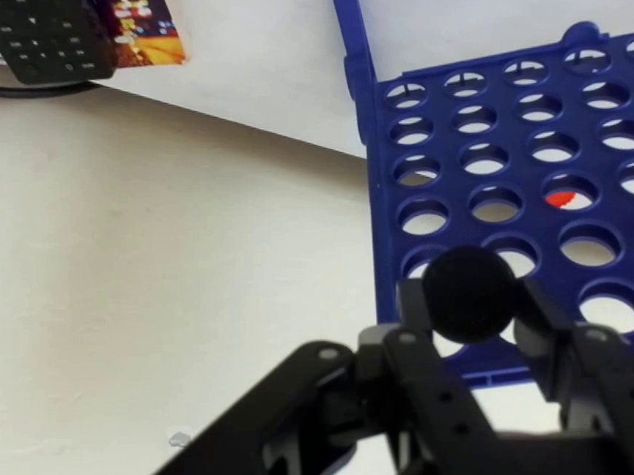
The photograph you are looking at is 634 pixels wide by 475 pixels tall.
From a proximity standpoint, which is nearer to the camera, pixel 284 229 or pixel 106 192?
pixel 106 192

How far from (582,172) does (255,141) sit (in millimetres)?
299

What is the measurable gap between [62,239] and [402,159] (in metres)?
0.238

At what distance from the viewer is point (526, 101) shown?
0.959 ft

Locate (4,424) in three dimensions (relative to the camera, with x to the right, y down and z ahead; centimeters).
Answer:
(-17.0, 10.3, 31.6)

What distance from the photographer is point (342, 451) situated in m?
0.120

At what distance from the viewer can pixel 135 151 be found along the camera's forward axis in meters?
0.433

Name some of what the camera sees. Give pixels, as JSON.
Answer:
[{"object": "black ring", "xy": [468, 291]}]

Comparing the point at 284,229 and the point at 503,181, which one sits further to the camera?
the point at 284,229

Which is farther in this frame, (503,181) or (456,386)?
(503,181)

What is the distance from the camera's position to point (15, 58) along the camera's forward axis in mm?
318

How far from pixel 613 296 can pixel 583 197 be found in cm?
5.9

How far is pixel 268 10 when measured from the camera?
1.132 feet

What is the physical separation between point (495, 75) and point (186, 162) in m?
0.250

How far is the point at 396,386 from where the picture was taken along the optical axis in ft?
0.358

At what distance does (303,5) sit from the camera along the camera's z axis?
1.120 feet

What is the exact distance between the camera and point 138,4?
12.48 inches

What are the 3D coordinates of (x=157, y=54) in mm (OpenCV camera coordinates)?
(-96, -111, 341)
